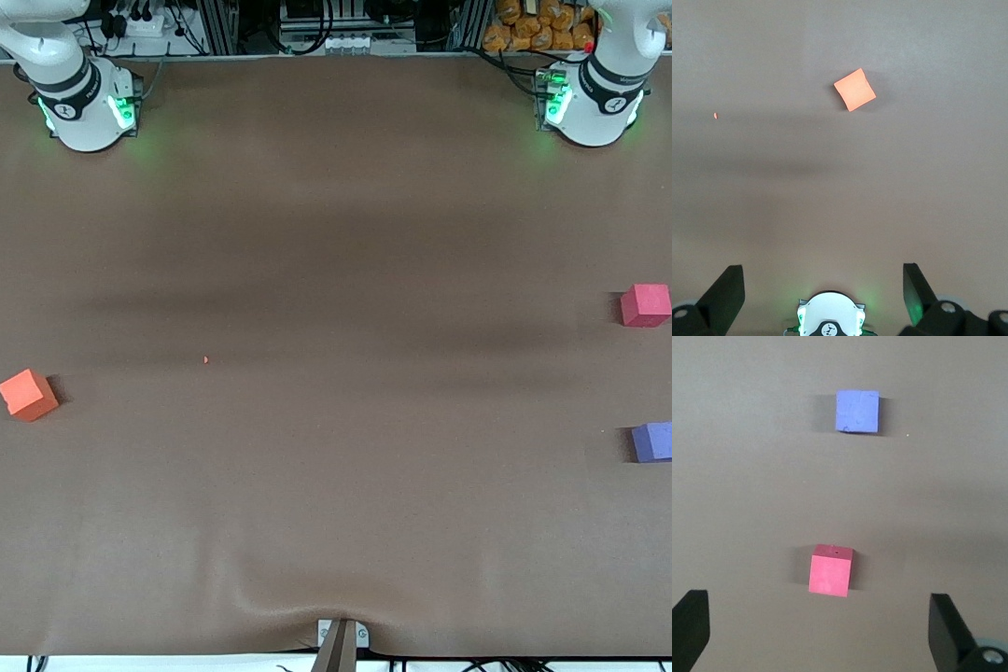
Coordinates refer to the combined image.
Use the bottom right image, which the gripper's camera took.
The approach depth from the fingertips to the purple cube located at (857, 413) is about 39.5 centimetres.
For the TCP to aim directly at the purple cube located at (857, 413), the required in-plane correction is 3.1 centimetres right and 11.5 centimetres up.
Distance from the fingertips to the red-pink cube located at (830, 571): 41.3 centimetres.
